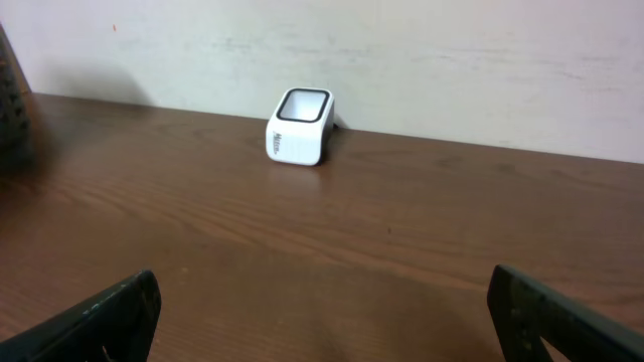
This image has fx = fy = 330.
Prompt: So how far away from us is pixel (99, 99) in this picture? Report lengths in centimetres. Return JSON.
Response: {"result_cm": 79.9}

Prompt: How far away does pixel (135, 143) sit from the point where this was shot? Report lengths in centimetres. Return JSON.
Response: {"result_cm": 58.0}

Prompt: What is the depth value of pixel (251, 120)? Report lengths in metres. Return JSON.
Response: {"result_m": 0.667}

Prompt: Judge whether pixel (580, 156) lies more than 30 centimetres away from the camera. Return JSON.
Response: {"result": true}

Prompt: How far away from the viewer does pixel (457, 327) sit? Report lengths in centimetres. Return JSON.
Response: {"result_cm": 26.6}

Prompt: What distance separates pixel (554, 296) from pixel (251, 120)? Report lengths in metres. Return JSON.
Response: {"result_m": 0.640}

